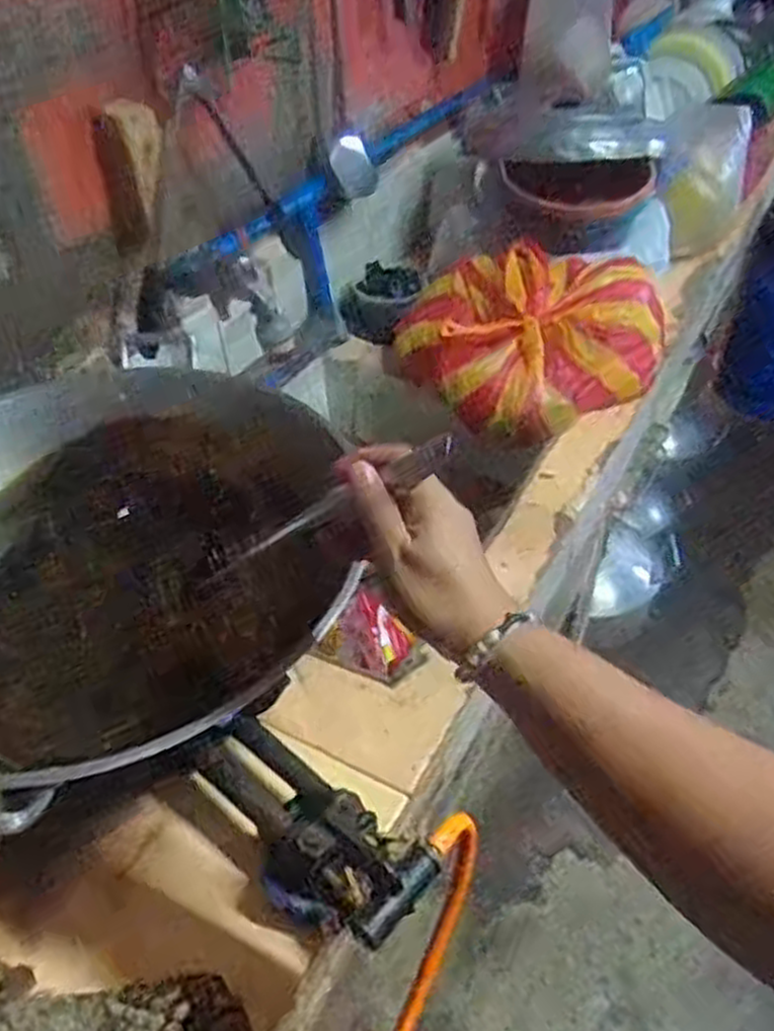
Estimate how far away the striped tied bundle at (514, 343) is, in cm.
109.2
